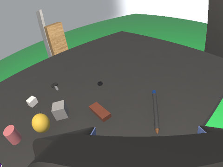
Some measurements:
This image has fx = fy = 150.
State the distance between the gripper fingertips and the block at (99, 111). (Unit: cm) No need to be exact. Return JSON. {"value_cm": 19}
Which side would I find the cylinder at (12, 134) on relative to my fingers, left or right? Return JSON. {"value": "left"}
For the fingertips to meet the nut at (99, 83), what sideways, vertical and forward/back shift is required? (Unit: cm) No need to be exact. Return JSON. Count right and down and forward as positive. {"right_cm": -10, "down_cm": -1, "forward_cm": 27}
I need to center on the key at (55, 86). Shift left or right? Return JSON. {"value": "left"}
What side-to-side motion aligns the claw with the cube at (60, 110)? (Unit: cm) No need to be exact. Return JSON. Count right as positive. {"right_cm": -17}
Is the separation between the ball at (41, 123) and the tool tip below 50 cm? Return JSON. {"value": true}
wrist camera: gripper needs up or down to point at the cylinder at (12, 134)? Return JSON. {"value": "down"}
